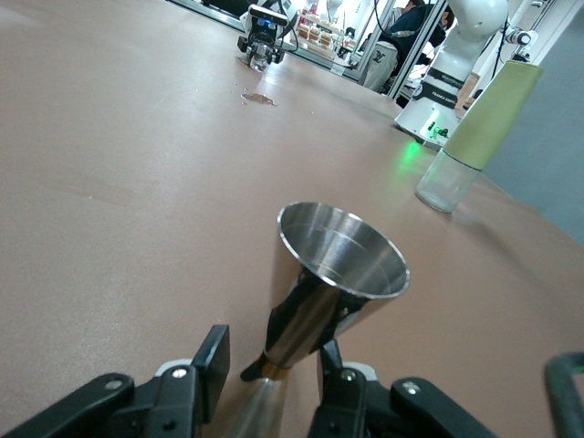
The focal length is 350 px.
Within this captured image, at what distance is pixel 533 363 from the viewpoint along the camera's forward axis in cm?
32.0

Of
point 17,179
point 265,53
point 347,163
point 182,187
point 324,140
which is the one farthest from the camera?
point 265,53

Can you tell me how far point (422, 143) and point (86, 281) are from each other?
100.8 cm

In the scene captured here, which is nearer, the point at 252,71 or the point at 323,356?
the point at 323,356

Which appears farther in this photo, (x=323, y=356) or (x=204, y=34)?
(x=204, y=34)

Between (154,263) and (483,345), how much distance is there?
0.934ft

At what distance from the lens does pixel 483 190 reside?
832 mm

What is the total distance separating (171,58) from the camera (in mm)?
706

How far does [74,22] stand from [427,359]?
2.607ft

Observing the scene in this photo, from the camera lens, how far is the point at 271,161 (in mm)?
469

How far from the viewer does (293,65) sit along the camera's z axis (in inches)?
52.52

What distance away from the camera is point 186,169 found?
364 mm

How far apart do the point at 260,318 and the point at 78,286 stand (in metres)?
0.11

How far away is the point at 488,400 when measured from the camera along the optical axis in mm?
258

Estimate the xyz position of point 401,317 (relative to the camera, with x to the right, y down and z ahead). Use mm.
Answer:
(90, 80, 300)

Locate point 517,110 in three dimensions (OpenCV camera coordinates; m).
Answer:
(0.322, -0.162, 0.506)

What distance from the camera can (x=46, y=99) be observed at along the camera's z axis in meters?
0.37

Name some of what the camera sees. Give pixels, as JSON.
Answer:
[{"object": "steel jigger", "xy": [332, 274]}]
